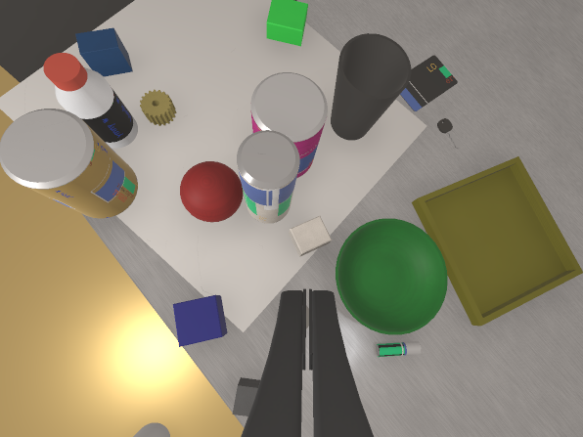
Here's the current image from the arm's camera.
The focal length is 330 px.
what is distance of the spot at pixel x=215, y=407 to the camera Answer: 90.4 centimetres
Looking at this photo, what's the depth of the bowl at x=391, y=277? Answer: 39.7 centimetres
What distance is there between the can at x=291, y=111 and the ball at x=211, y=192? Answer: 11.1 centimetres
distance from camera to the block at x=200, y=320? Answer: 33.4 centimetres
